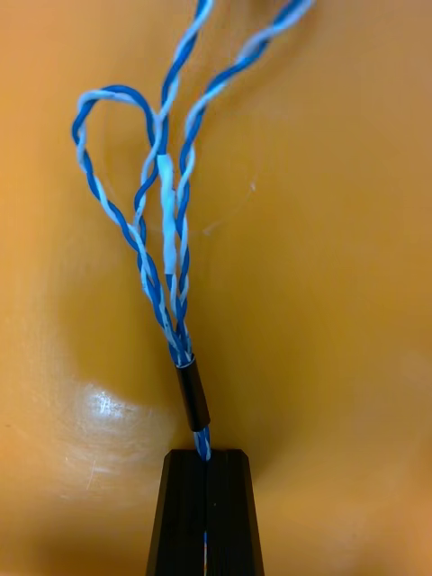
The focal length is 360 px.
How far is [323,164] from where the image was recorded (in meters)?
0.08

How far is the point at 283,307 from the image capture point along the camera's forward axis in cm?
8.9

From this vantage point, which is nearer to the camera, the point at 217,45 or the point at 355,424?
the point at 217,45

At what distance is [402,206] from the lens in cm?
7.9

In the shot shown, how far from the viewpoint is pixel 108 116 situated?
3.01 inches

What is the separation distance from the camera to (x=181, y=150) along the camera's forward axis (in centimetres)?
7.8

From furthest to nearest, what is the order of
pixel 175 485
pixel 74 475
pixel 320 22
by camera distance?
pixel 74 475
pixel 175 485
pixel 320 22

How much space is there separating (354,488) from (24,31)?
144 mm

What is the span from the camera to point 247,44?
0.07 metres

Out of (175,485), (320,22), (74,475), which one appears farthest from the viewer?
(74,475)

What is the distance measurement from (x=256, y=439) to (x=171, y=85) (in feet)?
0.31

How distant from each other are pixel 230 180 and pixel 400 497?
10.7 cm

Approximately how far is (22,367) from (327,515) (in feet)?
0.34

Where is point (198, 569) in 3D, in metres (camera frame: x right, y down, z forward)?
(-0.002, 0.057, 0.071)

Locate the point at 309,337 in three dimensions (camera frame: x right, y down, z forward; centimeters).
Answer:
(2.6, 1.3, 9.1)

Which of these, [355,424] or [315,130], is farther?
[355,424]

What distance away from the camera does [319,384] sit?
3.77 inches

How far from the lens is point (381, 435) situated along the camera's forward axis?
100 millimetres

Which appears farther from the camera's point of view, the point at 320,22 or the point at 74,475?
the point at 74,475

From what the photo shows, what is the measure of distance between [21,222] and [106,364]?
4.2 cm

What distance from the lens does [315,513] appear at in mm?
111

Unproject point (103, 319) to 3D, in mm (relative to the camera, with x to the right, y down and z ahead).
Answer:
(-27, 8, 92)
